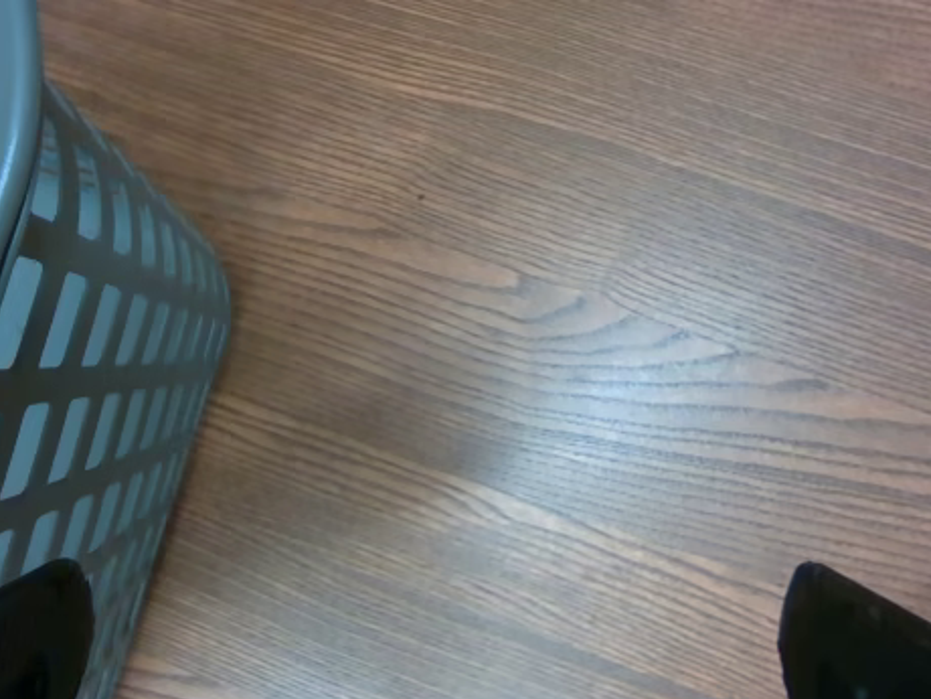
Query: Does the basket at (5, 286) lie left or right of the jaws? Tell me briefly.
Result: Left, judging by the image.
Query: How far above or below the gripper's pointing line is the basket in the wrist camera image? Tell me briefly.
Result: 1.1 inches up relative to the gripper axis.
